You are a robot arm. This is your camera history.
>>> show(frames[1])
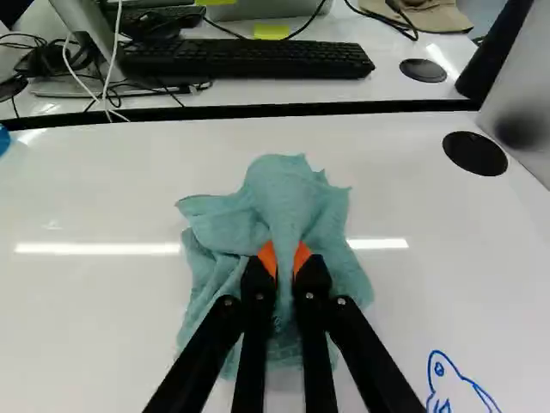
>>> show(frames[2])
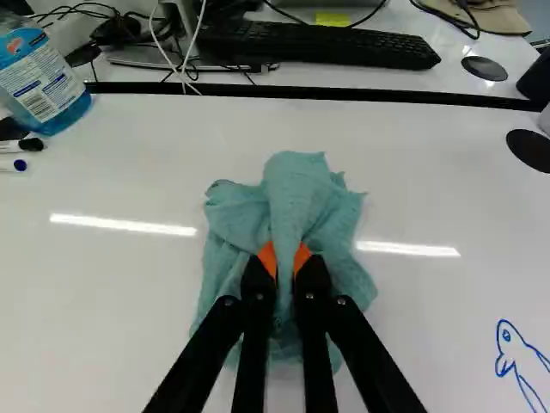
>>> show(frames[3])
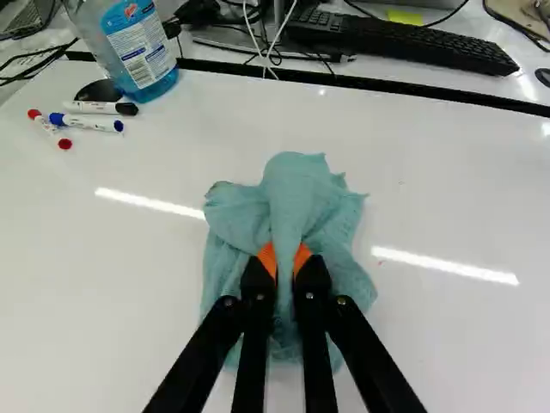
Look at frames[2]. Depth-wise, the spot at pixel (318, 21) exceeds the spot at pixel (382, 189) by 21.9cm.
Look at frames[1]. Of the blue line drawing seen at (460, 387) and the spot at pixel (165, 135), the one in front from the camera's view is the blue line drawing seen at (460, 387).
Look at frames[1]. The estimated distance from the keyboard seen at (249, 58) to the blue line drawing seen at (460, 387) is 50.1cm.
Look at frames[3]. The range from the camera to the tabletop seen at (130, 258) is 21.4cm.
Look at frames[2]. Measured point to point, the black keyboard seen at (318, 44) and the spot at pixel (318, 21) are 18.5cm apart.
